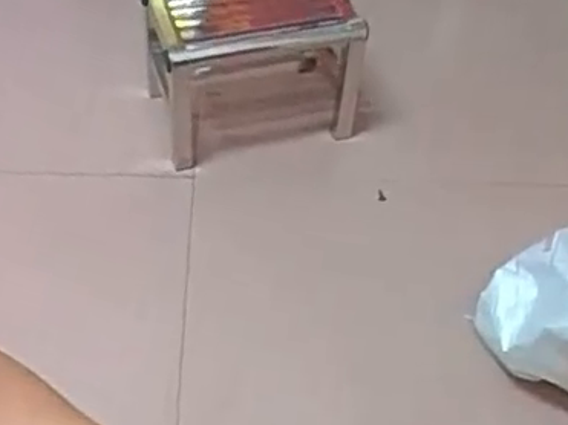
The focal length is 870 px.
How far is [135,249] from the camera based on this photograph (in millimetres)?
1314

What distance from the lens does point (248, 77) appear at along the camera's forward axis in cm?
142.4

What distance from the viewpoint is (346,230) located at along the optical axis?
4.215ft

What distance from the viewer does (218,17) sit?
1.290 m

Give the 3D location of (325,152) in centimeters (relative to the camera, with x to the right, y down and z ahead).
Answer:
(6.0, -9.5, 132.9)

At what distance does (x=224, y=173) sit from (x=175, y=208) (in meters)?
0.091

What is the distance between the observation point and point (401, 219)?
1.278 meters

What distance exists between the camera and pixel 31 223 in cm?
134.4

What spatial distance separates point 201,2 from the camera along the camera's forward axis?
1.284 m

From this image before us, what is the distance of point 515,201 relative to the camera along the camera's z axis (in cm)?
131.4

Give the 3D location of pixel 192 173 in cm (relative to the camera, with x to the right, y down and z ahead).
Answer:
(-14.0, -6.0, 128.4)

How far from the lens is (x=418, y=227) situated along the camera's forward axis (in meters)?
1.269

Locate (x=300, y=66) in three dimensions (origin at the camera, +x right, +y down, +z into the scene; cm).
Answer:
(2.5, -25.0, 146.2)

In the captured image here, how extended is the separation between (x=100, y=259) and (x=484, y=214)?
582 mm
